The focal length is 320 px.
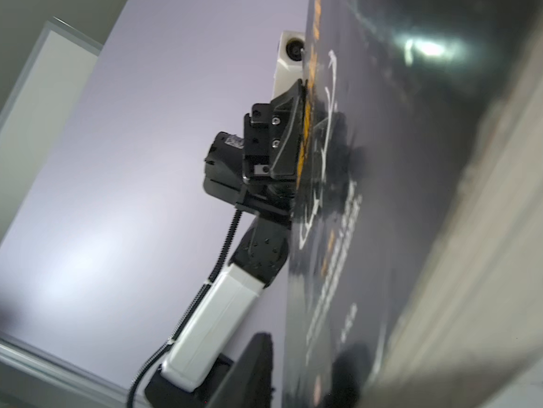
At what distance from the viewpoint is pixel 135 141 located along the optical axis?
793 millimetres

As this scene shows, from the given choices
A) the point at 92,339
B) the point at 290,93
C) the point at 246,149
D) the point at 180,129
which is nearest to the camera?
the point at 290,93

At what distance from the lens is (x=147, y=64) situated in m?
0.768

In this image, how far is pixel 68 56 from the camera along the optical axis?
0.959 metres

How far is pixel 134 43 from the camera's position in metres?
0.765

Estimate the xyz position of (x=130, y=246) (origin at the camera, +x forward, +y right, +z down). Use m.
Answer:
(0.824, -0.316, 0.086)

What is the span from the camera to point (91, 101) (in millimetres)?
791

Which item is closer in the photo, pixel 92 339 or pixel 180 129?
pixel 180 129

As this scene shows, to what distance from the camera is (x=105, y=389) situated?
0.854 metres

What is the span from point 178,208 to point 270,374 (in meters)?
0.734

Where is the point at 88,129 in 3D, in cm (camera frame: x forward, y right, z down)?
(80.0, -41.1, -16.7)

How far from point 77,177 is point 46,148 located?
280 mm

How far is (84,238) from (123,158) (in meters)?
0.195

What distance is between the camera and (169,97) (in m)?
0.773

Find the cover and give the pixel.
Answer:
(392, 136)

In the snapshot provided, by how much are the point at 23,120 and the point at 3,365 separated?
0.576 m

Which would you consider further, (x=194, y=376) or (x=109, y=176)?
(x=109, y=176)

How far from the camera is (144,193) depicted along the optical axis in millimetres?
807
